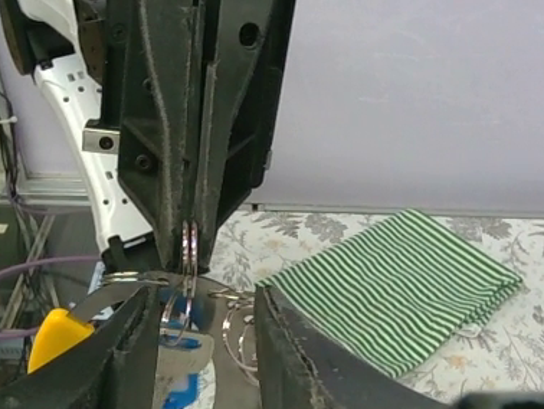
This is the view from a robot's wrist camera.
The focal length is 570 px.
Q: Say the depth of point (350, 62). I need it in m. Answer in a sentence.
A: Point (350, 62) appears at a camera distance of 0.777 metres.
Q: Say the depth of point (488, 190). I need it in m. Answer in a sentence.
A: Point (488, 190) appears at a camera distance of 0.910 metres.
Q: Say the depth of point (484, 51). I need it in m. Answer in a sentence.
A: Point (484, 51) appears at a camera distance of 0.772 metres.
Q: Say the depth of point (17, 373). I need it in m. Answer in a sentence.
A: Point (17, 373) appears at a camera distance of 0.583 metres.
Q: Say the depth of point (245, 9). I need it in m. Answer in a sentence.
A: Point (245, 9) appears at a camera distance of 0.189 metres.
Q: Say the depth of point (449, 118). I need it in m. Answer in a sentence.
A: Point (449, 118) appears at a camera distance of 0.832 metres.
